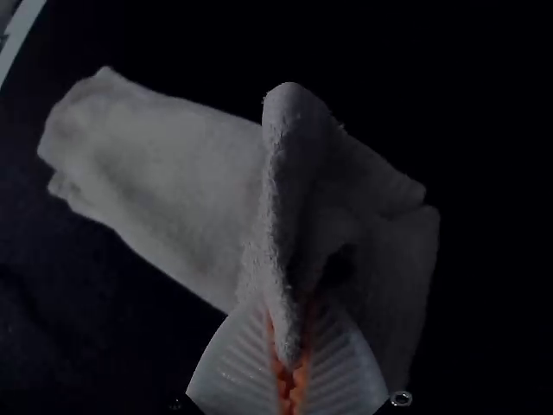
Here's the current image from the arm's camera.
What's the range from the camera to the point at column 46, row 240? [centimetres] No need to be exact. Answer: Its depth is about 37 cm.
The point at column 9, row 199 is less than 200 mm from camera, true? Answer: No.
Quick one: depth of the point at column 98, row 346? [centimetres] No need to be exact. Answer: Roughly 30 cm from the viewpoint.
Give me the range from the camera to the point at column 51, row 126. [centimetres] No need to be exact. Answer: Estimated at 35 cm.
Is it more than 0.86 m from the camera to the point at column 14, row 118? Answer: No.
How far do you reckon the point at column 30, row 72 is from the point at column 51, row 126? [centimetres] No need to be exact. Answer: Just about 19 cm.
